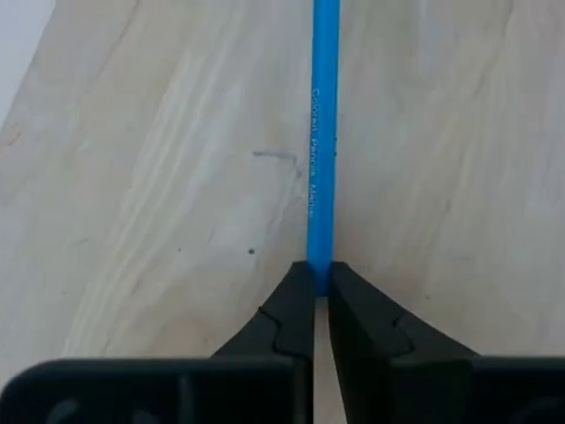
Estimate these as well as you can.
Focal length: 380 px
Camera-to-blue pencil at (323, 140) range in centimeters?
From the lens, the blue pencil at (323, 140) is about 10.1 centimeters away.

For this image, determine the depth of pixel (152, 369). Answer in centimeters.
The z-distance from the camera to pixel (152, 369) is 3.5 centimeters.

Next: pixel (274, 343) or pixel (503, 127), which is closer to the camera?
Looking at pixel (274, 343) and pixel (503, 127), what sits nearer the lens is pixel (274, 343).

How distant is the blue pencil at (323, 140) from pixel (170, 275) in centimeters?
Straight-line distance, pixel (170, 275) to the blue pencil at (323, 140): 5.7 centimeters.

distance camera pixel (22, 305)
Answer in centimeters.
The z-distance from the camera to pixel (22, 305) is 11.2 centimeters.

